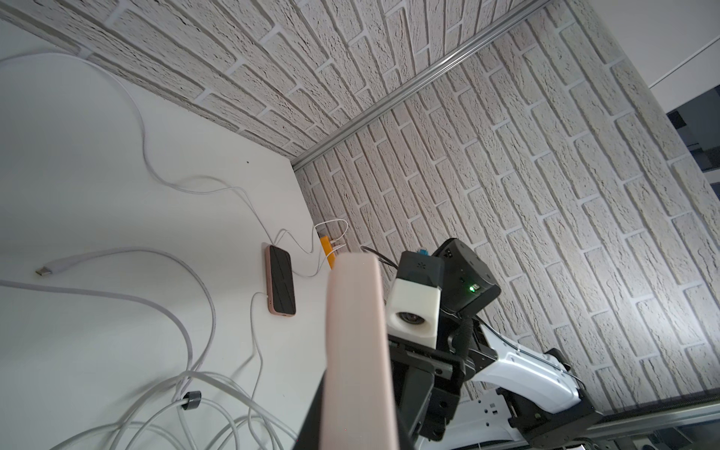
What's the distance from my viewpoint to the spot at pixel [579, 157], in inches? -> The spot at pixel [579, 157] sits about 25.5 in away.
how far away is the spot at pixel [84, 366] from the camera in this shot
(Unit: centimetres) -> Estimated at 25.2 cm.
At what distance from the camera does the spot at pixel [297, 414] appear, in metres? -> It's roughly 0.460 m from the lens.
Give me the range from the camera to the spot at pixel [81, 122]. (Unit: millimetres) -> Depth: 342 mm.
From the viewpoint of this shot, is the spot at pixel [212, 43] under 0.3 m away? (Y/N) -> N
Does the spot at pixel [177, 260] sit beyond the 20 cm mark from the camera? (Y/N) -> Y
